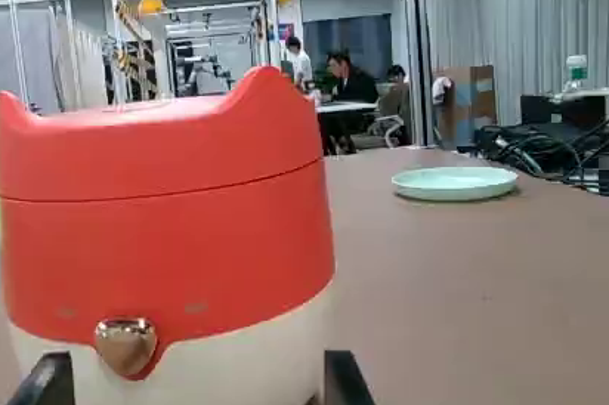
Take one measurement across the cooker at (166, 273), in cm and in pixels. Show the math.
Real span ≈ 16.4 cm
Edge pixels: (1, 288), (333, 259)
Span in pixels = √((333 - 1)² + (288 - 259)²) = 333 px
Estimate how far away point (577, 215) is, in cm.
69.1
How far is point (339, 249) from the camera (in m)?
0.648
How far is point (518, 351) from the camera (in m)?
0.377
